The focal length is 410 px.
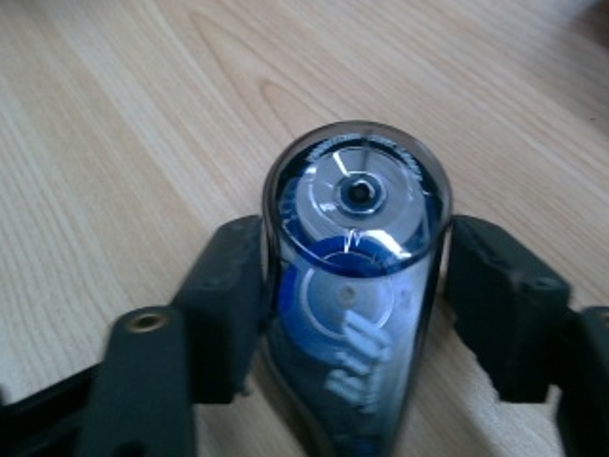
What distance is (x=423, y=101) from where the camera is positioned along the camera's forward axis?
0.139 metres

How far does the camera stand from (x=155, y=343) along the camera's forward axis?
6.2 cm

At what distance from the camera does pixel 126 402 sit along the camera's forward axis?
0.172 ft

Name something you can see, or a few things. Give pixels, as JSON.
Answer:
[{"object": "clear correction-tape dispenser", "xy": [358, 200]}]

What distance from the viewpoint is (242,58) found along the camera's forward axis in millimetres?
153

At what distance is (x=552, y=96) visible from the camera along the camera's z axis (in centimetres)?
13.8

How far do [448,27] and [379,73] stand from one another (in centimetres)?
3.8

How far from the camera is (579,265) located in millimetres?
109

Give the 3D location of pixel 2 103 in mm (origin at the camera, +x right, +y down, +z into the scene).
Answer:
(-105, -43, 147)

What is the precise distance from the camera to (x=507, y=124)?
13.3cm

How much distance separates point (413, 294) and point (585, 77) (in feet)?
0.390

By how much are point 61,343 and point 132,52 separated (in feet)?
0.355

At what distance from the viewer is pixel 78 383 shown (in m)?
0.066

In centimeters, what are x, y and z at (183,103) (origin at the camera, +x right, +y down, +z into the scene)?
(-4.1, -4.3, 14.3)

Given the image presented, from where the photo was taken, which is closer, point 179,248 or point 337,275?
point 337,275

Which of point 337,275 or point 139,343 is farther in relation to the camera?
point 337,275

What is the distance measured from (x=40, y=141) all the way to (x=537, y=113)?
0.165 metres

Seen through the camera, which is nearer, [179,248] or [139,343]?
[139,343]
